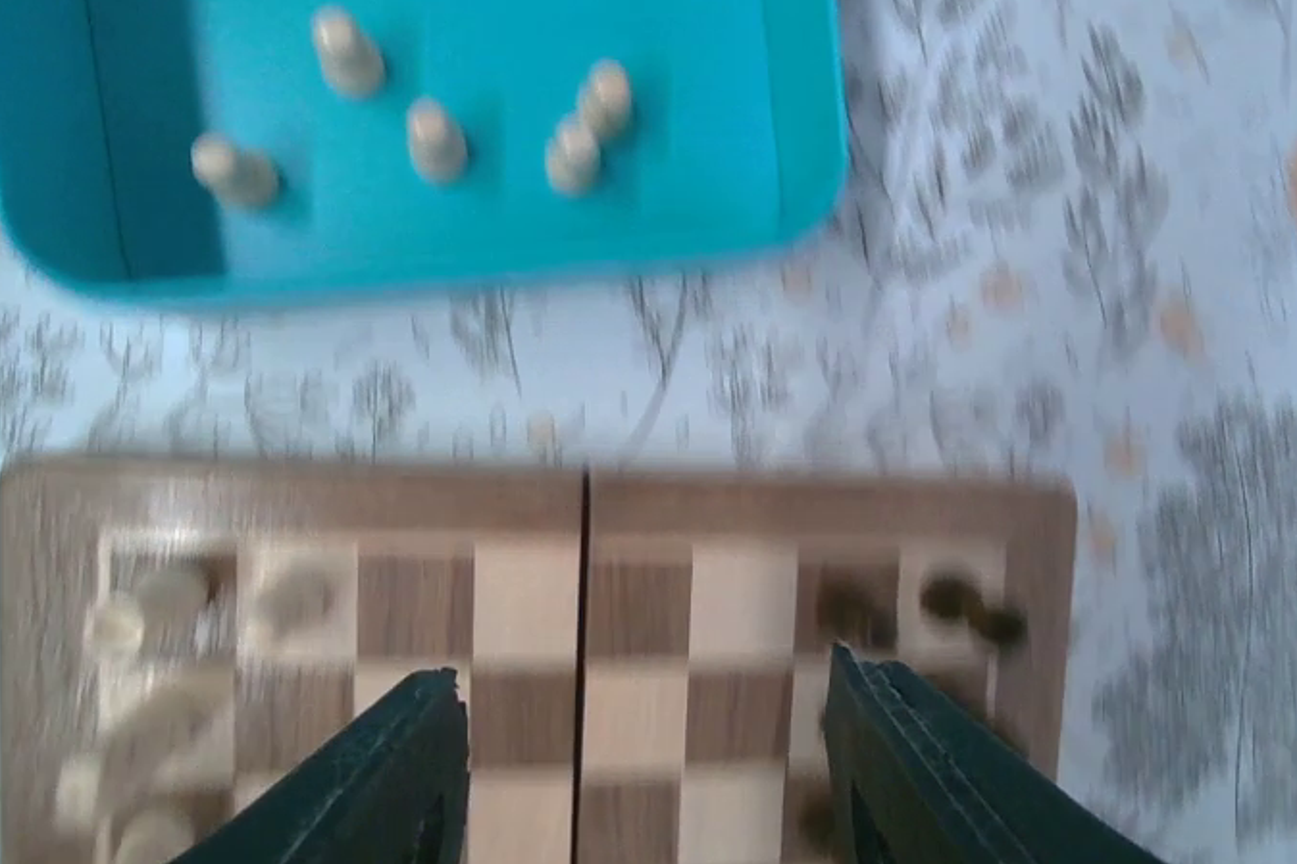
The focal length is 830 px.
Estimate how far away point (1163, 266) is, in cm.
26.7
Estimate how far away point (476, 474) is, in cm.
21.5
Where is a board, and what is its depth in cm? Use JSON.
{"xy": [630, 645], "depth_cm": 22.3}
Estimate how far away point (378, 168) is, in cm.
22.9
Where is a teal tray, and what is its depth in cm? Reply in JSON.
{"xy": [143, 49], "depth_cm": 21.9}
